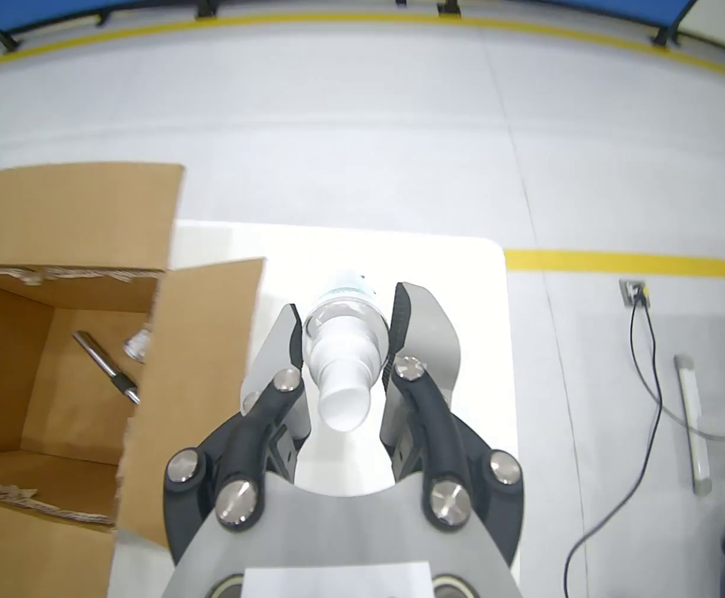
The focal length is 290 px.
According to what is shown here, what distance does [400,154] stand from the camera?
127.4 centimetres

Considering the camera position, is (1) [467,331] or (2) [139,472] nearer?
(2) [139,472]

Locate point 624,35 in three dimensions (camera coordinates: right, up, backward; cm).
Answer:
(171.1, 170.2, -160.5)

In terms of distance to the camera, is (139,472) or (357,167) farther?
(357,167)

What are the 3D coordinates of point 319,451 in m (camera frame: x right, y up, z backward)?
(-0.059, -0.200, -0.381)

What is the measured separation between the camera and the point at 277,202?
116.4cm

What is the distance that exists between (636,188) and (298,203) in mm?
1574

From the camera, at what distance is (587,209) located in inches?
48.67

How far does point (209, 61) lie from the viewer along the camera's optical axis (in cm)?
143.4

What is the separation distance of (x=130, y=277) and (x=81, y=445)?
27.5cm

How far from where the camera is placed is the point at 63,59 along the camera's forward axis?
1435 millimetres

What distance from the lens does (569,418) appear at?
0.953 metres

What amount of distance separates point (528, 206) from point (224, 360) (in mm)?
1361

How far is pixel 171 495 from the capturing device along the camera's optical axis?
0.220ft

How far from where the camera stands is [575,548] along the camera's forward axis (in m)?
0.827

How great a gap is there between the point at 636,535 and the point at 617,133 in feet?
5.708

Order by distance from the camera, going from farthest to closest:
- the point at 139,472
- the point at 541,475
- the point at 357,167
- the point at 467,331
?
the point at 357,167
the point at 541,475
the point at 467,331
the point at 139,472
